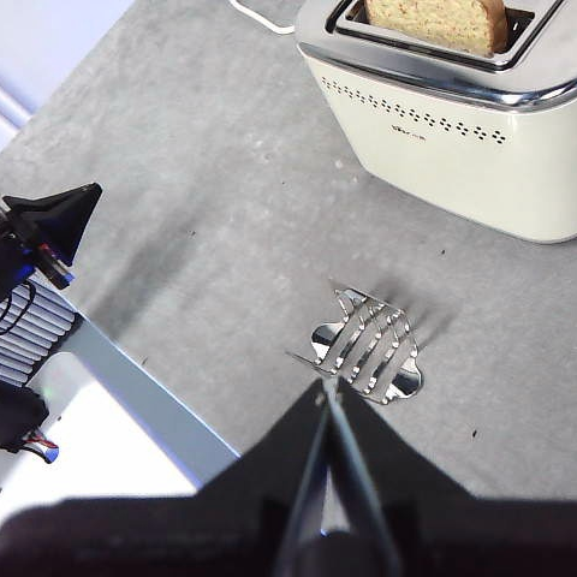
**How much farther forward along the gripper's pointing direction is the toaster at pixel <501, 120> than the fingertips (cm)? Return JSON.**
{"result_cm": 23.8}

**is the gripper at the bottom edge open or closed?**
It looks closed, with its fingertips together.

**How far must the end effector travel sideways and vertically to aim directly at the toaster at pixel <501, 120> (cm)? Return JSON. Count left and up as positive.**
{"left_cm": -10.3, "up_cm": 4.7}

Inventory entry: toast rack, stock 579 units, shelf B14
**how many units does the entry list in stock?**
The entry lists 579 units in stock.

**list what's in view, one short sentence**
There's a cream toaster with bread in it, a metal rack, a grey countertop, and parts of robot grippers.

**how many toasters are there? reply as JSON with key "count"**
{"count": 1}

